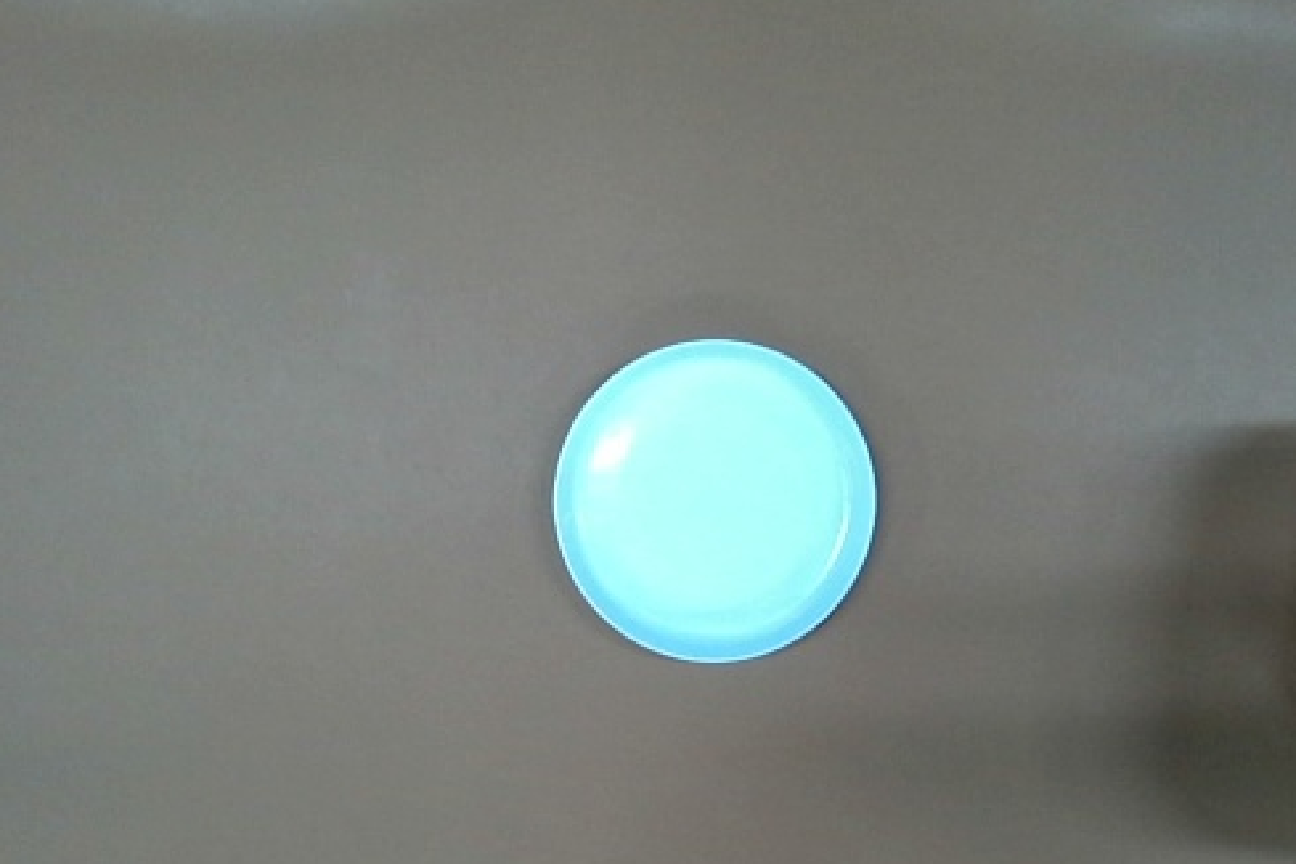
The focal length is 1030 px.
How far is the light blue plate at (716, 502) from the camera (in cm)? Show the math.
Physical size ≈ 18.5 cm
Edge pixels: (600, 614), (827, 387)
Size in the image = sqrt((827 - 600)^2 + (614 - 387)^2) = 321 px
Distance from the camera = focal length * physical size / size in the image = 1030 * 18.5 / 321 = 59.4 cm
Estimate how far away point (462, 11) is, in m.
0.59
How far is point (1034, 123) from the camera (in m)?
0.59
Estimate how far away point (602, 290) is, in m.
0.60
